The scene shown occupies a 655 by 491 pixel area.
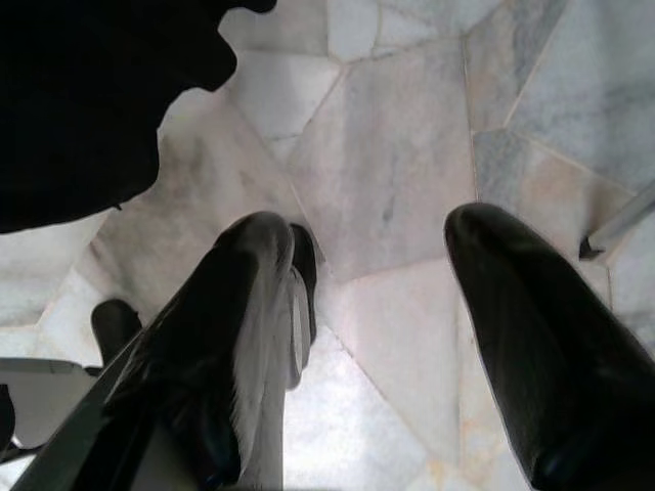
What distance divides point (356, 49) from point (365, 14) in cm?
5.3

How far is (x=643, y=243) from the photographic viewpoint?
0.64 m

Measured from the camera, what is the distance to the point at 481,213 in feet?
0.30

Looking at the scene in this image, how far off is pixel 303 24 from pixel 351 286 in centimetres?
40.7

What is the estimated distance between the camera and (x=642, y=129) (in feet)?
2.05

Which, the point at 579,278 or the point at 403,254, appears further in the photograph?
the point at 403,254

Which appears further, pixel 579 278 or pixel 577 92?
pixel 577 92

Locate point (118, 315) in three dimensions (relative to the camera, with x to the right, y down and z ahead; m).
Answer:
(-0.321, 0.121, 0.630)

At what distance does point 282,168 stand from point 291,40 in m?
0.19

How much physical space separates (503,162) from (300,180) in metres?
0.31

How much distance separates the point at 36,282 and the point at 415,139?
0.63 metres

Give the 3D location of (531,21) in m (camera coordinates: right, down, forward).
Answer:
(0.311, -0.326, 0.616)

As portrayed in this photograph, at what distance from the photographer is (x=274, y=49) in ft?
2.03

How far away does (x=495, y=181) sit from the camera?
63.1 centimetres

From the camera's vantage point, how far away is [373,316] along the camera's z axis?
0.64 meters

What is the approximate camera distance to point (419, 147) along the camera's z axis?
0.63 metres

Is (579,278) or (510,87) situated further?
(510,87)

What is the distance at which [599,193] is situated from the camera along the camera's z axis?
0.63 meters

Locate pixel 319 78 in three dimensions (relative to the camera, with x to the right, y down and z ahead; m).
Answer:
(-0.010, -0.242, 0.622)

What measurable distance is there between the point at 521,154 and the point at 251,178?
16.46 inches

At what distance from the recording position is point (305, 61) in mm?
621
